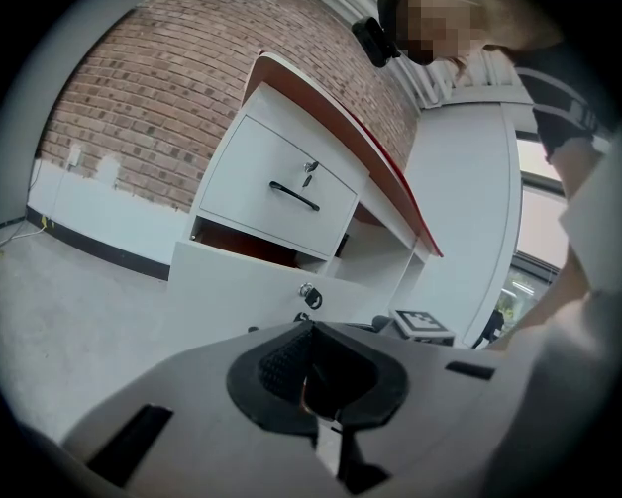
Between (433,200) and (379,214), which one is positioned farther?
(433,200)

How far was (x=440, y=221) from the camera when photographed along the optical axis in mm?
1037

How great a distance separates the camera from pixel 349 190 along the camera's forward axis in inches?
13.68

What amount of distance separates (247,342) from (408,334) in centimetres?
14.2

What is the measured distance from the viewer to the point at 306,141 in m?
0.26

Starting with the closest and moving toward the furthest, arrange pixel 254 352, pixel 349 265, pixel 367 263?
pixel 254 352 → pixel 367 263 → pixel 349 265

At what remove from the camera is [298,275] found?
7.25 inches

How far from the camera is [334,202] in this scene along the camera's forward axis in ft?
1.10

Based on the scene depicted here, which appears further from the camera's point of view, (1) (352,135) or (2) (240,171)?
(1) (352,135)

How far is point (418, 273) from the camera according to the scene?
2.849 ft

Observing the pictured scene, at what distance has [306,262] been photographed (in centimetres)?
41.4

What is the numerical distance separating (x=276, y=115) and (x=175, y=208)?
2.297ft

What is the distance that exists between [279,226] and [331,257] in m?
0.17

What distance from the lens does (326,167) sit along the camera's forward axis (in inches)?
11.70

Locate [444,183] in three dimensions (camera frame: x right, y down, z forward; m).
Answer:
(1.236, -0.604, 1.053)

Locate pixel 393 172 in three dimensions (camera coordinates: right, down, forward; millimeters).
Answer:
(207, -190, 322)

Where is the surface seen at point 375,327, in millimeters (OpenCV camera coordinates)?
(75, 91, 155)

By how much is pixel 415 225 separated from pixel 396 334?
0.58 meters

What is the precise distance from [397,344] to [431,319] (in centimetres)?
13.4

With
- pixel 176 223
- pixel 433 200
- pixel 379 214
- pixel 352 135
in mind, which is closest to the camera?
pixel 352 135

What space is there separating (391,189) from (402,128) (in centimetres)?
157.2

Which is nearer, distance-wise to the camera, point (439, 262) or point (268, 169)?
point (268, 169)

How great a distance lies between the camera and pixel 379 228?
854 mm
